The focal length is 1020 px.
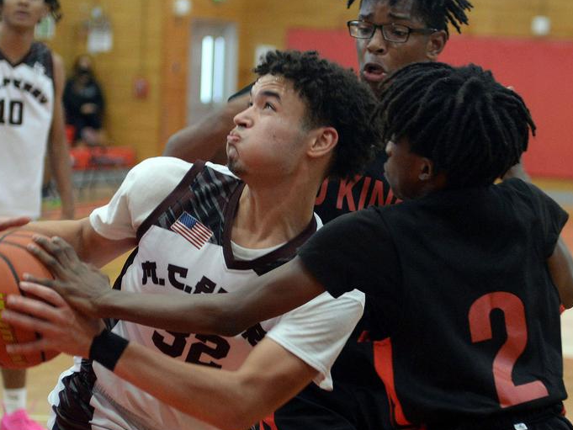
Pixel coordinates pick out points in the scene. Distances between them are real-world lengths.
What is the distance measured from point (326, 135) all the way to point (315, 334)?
21.9 inches

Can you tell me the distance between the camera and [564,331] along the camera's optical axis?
7.47 meters

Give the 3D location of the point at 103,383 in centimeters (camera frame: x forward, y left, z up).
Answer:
(262, 47, -43)

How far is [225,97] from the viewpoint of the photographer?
18.1 meters

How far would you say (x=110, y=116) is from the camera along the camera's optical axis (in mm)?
16257

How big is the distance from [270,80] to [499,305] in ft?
2.67

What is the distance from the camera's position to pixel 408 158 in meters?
2.33

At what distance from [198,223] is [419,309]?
2.18ft

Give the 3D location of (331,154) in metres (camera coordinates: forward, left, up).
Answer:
(2.65, -0.12, 0.16)

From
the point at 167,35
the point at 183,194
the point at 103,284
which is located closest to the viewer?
the point at 103,284

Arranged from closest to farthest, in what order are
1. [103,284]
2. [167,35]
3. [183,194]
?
[103,284] < [183,194] < [167,35]

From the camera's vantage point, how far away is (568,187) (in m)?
16.4

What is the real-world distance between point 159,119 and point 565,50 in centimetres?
651

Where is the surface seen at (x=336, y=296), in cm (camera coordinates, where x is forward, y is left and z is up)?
(218, -11, -17)

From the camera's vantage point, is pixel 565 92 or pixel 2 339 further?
pixel 565 92

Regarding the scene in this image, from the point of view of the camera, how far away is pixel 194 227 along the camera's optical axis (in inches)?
101

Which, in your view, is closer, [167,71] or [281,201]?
[281,201]

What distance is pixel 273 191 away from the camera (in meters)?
2.58

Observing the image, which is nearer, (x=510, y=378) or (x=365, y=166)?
(x=510, y=378)

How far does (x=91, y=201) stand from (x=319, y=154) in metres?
10.7

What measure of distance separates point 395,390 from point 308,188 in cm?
62

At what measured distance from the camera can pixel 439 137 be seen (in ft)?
7.40

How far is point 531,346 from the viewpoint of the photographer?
89.4 inches
